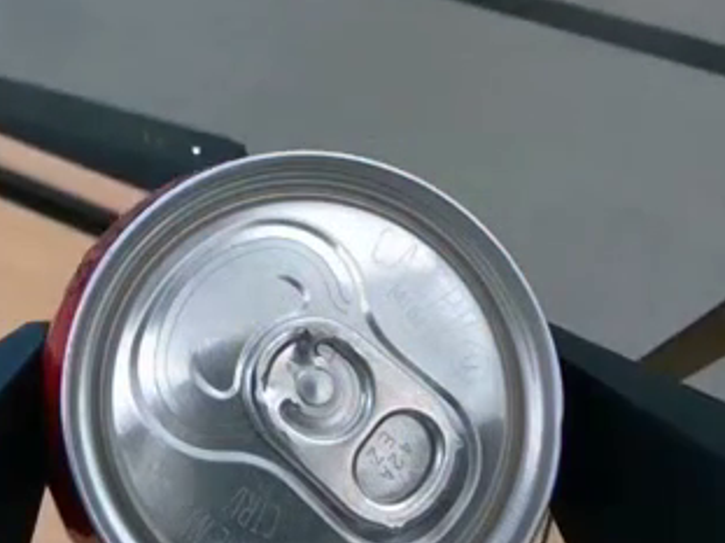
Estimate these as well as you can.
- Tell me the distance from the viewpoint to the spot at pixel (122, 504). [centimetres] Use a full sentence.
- The range from the camera to the spot at pixel (122, 504) is 8.0cm.
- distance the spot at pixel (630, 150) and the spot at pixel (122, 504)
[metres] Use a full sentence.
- The 3D distance between the spot at pixel (630, 150) and the spot at pixel (122, 504) comes to 1.415m.
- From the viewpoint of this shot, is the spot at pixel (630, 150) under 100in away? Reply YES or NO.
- YES
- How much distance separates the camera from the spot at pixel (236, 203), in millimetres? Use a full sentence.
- From the viewpoint of this photo, the spot at pixel (236, 203) is 92mm away.
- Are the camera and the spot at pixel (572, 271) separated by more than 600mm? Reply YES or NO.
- YES
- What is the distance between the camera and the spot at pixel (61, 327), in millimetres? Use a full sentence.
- The distance between the lens and the spot at pixel (61, 327) is 85mm.
